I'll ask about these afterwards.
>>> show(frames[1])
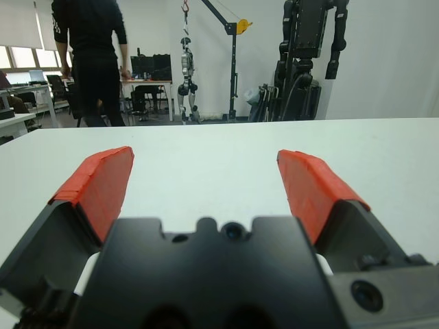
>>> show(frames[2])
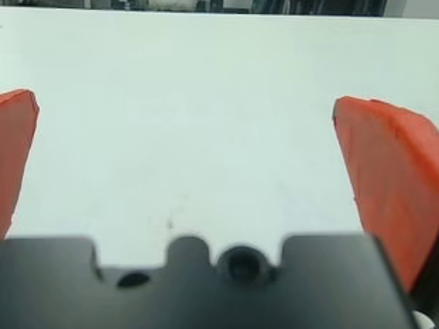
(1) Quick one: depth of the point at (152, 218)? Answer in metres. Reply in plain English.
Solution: The depth of the point at (152, 218) is 0.24 metres.
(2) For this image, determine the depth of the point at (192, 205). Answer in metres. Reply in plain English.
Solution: Along the camera's viewing axis, the point at (192, 205) is 0.26 metres out.
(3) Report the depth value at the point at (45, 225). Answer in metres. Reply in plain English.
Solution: Looking through the camera, the point at (45, 225) is about 0.22 metres away.
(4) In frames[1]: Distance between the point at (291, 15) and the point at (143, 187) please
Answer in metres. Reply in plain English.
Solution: The vector from the point at (291, 15) to the point at (143, 187) has a length of 1.82 metres.
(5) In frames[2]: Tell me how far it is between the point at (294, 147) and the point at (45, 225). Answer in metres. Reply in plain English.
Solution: A string stretched from the point at (294, 147) to the point at (45, 225) would measure 0.19 metres.
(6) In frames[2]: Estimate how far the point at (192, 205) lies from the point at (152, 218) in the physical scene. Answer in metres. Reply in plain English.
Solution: The Euclidean distance from the point at (152, 218) to the point at (192, 205) measures 0.03 metres.
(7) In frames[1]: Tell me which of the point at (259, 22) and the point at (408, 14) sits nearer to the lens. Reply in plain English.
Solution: Of the point at (259, 22) and the point at (408, 14), the shallower in depth is the point at (408, 14).
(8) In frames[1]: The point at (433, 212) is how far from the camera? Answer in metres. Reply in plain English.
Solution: The range from the camera to the point at (433, 212) is 0.27 metres.
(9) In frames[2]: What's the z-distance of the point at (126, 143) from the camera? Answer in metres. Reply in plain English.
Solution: The photo places the point at (126, 143) at a depth of 0.31 metres.
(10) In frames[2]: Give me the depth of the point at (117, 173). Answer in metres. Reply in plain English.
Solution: The point at (117, 173) has a depth from the camera of 0.27 metres.
